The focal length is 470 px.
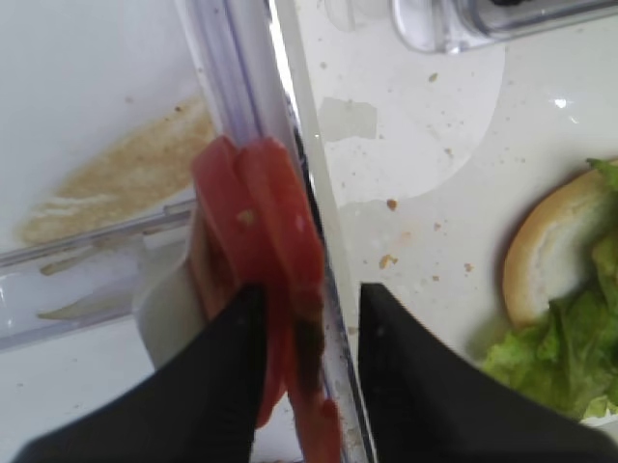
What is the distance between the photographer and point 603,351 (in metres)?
0.169

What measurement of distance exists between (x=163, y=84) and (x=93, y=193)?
0.043 metres

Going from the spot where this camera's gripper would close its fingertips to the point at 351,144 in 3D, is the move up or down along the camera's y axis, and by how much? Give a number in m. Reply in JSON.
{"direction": "up", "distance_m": 0.050}

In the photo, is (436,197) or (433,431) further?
(436,197)

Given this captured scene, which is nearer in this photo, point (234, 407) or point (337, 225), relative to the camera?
point (234, 407)

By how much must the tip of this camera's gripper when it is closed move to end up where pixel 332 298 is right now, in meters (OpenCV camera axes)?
(0.008, 0.007, 0.063)

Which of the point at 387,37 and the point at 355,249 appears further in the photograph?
the point at 355,249

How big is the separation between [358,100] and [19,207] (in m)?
0.114

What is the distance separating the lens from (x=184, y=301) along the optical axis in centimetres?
11.8

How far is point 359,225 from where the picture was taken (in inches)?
6.80

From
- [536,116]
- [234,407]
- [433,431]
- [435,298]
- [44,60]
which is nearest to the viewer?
[433,431]

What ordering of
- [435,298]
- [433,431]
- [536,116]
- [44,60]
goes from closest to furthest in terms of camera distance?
[433,431] → [44,60] → [536,116] → [435,298]

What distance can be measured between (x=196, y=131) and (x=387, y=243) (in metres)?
0.080

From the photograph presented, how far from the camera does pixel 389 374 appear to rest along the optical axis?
0.282 ft

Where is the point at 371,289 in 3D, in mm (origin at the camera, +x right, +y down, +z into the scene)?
(14, 19, 112)

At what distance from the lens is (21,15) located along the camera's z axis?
5.18 inches

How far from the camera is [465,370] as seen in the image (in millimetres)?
77

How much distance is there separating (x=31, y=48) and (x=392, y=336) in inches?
4.96

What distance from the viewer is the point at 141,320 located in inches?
4.35

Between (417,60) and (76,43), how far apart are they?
10.2 centimetres

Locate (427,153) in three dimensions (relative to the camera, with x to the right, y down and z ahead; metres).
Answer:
(0.041, -0.019, 0.165)

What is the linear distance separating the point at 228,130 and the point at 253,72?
0.020 meters

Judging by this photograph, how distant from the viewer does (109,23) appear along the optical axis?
0.136 m

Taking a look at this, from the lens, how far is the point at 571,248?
0.170 m

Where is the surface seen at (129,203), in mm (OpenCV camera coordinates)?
(-60, -2, 158)

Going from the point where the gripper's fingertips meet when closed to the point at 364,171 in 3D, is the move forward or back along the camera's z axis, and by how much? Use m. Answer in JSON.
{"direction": "forward", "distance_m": 0.043}

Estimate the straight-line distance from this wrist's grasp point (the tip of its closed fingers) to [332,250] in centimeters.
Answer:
5.6
